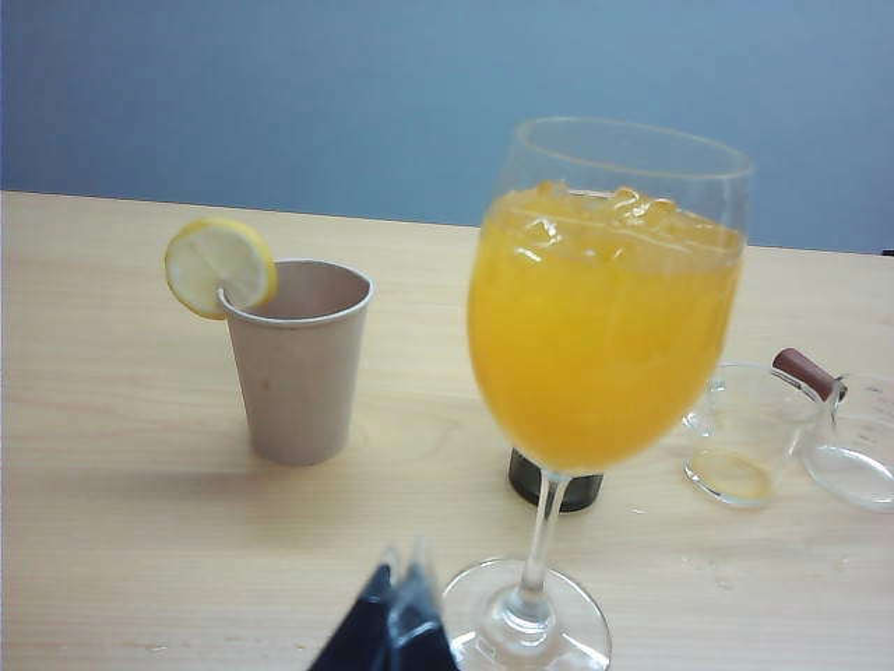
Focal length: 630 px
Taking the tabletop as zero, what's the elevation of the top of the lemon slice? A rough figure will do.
approx. 5 inches
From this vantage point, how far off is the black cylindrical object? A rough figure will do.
approx. 13 inches
